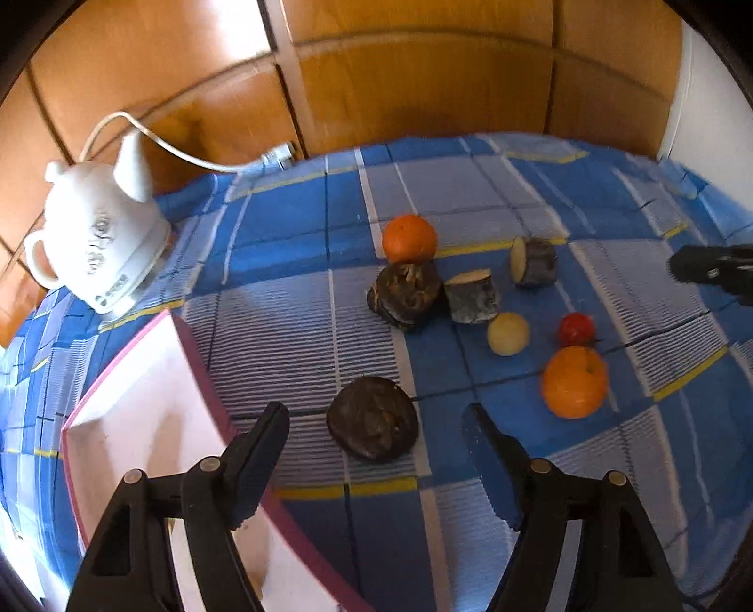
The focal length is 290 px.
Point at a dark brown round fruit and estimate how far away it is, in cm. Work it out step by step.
Pixel: (373, 419)
Endpoints: (344, 450), (404, 391)
Span in pixels = √((404 - 344)² + (450 - 391)²) = 84 px
True span ≈ 4.2 cm
Depth = focal length × true span / span in pixels = 290 × 4.2 / 84 = 14.5 cm
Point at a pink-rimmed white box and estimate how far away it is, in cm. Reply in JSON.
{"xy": [141, 400], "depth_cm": 17.2}
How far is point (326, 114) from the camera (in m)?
0.302
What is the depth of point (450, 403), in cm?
15.7
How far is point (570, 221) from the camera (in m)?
0.224
